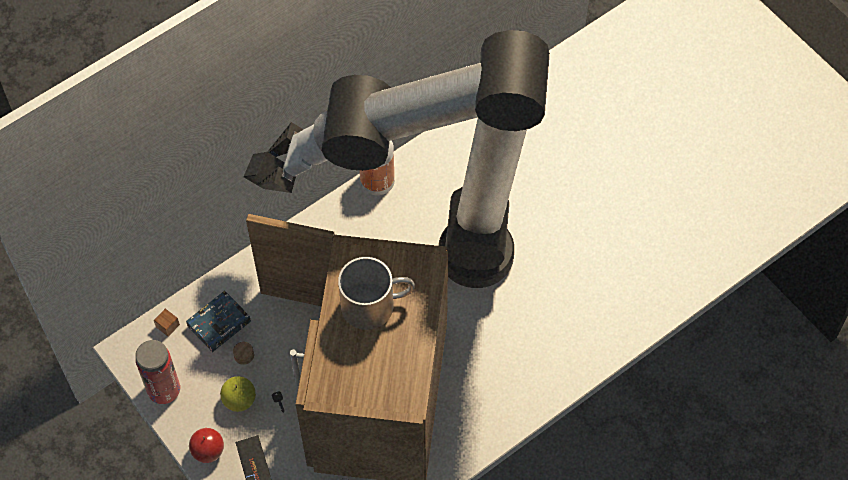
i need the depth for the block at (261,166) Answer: I'd say 2.90 m.
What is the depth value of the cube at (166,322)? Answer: Estimated at 3.03 m.
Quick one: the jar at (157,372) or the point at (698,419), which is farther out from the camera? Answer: That would be the point at (698,419).
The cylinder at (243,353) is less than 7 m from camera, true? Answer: yes
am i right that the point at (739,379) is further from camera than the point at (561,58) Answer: yes
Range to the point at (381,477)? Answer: About 2.91 m from the camera.
